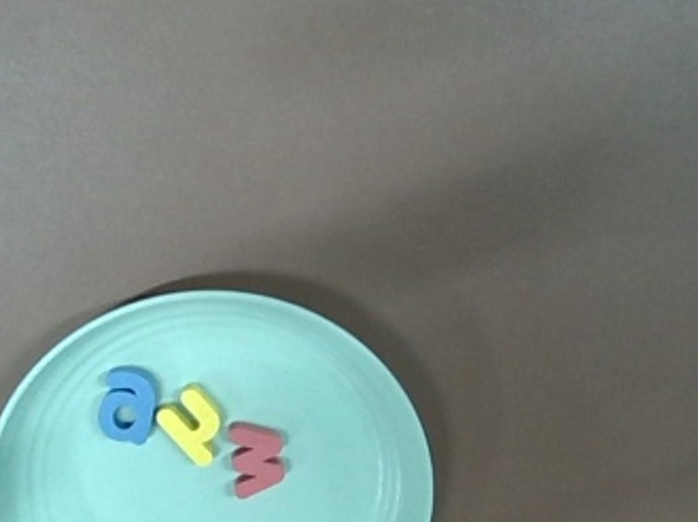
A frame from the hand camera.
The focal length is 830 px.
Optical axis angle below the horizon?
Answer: About 76°.
